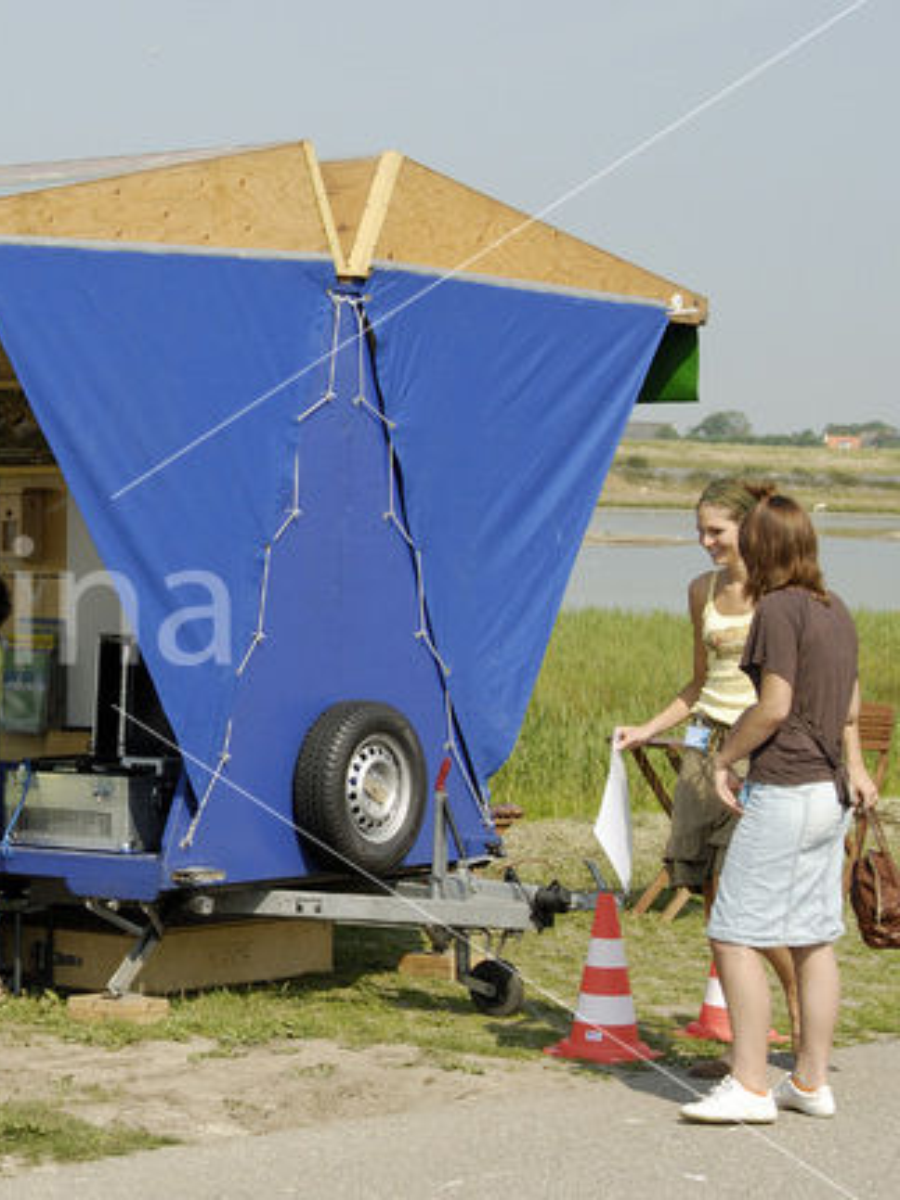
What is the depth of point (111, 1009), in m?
15.870
